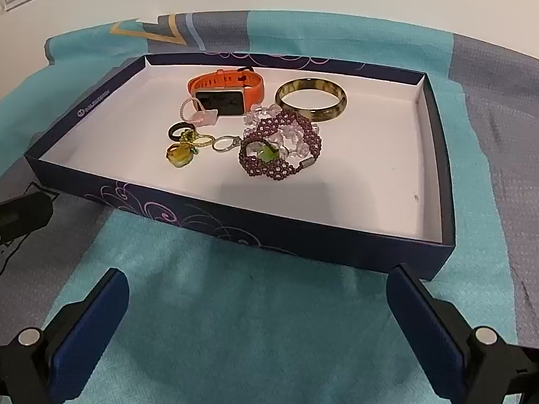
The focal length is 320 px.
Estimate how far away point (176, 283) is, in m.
0.158
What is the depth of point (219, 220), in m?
0.162
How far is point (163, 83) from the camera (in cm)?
32.4
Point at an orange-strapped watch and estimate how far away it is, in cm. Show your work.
Pixel: (229, 91)
Edge pixels: (191, 95), (263, 89)
Apparent span = sqrt((263 - 191)^2 + (95 - 89)^2) = 72 px
Physical span: about 6.0 cm
Depth = focal length * physical span / apparent span = 320 * 6.0 / 72 = 26.7 cm
